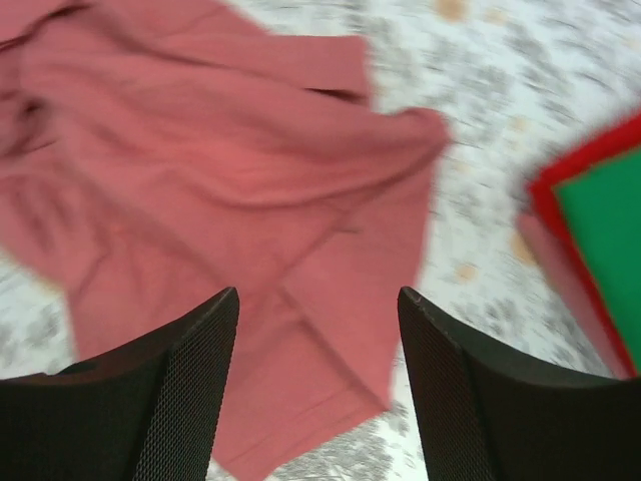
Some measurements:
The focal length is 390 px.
1. Next, the distance between point (430, 406) and point (370, 116).
A: 27.7 cm
B: 49.6 cm
C: 8.6 cm
D: 15.5 cm
A: 27.7 cm
2. Next, the distance between point (624, 271) and point (135, 192).
A: 37.9 cm
B: 70.2 cm
A: 37.9 cm
3. Next, the distance between point (254, 454) and point (616, 263).
A: 32.0 cm
B: 7.3 cm
C: 15.3 cm
A: 32.0 cm
4. Check which of point (187, 446) and point (254, 454) is farther from the camera.
A: point (254, 454)
B: point (187, 446)
A: point (254, 454)
5. What's the camera's distance to point (616, 263)?
A: 42.7 cm
B: 28.4 cm
B: 28.4 cm
6. I'd like the distance from the camera to point (135, 192).
A: 32.0 cm
B: 136.1 cm
C: 66.0 cm
A: 32.0 cm
